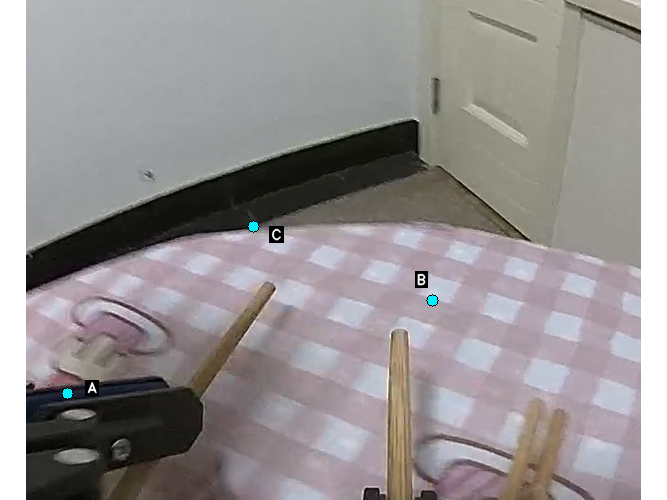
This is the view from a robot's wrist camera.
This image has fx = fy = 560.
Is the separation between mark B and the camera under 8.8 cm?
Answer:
No.
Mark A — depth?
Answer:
12.7 cm.
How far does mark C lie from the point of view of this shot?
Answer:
151.6 cm.
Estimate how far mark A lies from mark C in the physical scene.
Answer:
140.0 cm.
